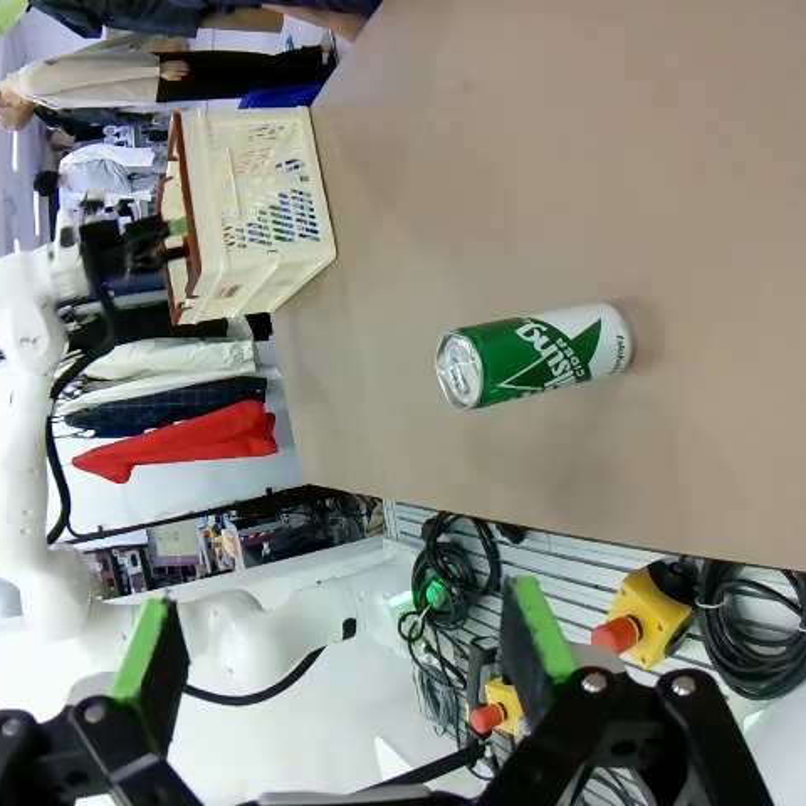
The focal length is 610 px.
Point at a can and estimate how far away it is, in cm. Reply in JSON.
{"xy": [496, 361], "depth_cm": 34.6}
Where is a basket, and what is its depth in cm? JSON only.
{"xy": [261, 230], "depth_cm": 80.6}
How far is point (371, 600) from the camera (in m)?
1.044
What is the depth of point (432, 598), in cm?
101.1
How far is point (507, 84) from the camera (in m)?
0.444
